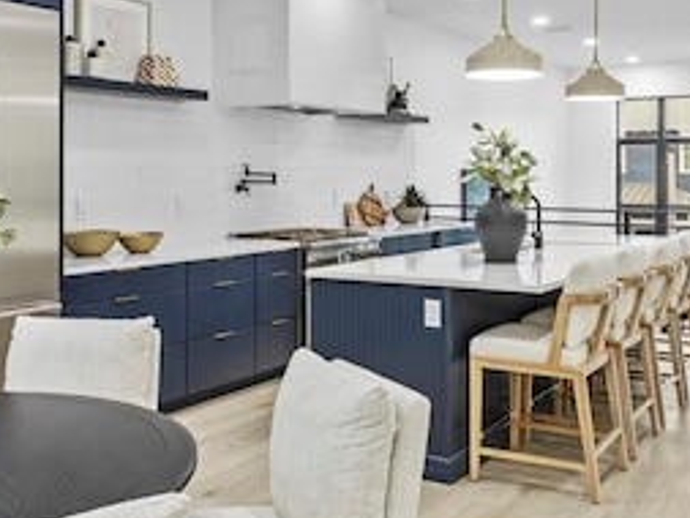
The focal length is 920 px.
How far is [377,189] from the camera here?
7.72 metres

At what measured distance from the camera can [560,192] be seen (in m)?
11.3

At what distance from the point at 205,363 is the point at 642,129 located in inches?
308

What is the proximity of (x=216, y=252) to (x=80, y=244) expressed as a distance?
0.86 metres

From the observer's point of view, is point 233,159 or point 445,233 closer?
point 233,159

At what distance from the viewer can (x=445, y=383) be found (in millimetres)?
3955

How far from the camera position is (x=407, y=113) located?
758 centimetres

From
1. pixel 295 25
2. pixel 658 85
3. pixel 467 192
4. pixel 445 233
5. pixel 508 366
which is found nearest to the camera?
pixel 508 366

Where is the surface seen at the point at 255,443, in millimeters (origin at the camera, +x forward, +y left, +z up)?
(4526, 431, -875)

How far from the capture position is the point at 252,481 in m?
3.94

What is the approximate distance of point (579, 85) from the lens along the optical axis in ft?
20.0

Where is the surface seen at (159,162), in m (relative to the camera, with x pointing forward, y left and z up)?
(5.63, 1.14, 0.60)

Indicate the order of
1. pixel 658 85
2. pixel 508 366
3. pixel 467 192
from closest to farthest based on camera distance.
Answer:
1. pixel 508 366
2. pixel 467 192
3. pixel 658 85

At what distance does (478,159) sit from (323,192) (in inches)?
98.2

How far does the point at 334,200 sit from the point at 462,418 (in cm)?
337

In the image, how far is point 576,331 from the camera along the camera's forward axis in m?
3.71

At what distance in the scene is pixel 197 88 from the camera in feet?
19.3

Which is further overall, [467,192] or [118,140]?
[467,192]

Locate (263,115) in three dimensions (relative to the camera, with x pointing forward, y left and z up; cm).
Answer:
(639, 57, 101)

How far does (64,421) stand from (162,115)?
375cm

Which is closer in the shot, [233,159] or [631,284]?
[631,284]

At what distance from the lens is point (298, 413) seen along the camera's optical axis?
2046 mm

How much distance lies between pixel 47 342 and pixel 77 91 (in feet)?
8.87
